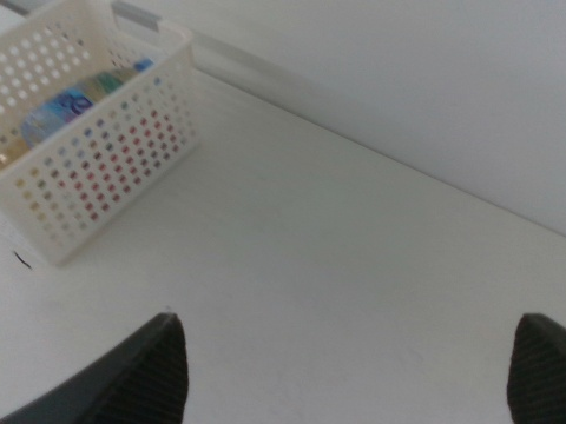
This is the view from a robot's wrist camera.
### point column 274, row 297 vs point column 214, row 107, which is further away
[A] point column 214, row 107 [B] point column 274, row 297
A

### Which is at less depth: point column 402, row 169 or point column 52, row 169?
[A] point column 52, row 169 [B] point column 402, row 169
A

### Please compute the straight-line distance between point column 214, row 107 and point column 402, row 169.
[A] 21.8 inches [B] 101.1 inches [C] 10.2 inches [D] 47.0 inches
C

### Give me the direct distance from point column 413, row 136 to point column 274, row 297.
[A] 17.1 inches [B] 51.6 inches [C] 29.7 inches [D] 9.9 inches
D

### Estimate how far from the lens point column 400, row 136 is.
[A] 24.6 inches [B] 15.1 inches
A

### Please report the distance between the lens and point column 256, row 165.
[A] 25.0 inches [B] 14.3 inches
A

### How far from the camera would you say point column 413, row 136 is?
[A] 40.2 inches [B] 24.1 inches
B

